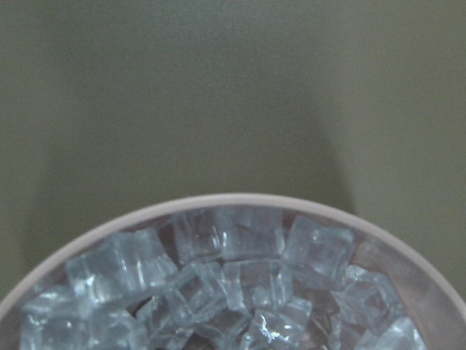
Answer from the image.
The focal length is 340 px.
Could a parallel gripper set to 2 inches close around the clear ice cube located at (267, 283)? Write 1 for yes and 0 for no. 1
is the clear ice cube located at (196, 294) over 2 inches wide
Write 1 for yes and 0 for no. 0
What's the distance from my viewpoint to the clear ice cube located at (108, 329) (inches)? about 6.0 inches
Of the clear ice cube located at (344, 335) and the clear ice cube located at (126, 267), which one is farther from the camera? the clear ice cube located at (344, 335)
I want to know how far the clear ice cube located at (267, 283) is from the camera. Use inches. about 6.6 inches
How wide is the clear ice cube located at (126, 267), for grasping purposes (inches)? about 1.2 inches
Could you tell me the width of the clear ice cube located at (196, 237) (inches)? about 0.9 inches
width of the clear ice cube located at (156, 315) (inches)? about 0.6 inches
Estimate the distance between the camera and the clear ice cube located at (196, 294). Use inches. about 6.4 inches
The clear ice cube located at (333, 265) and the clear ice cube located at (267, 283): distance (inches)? about 1.4 inches
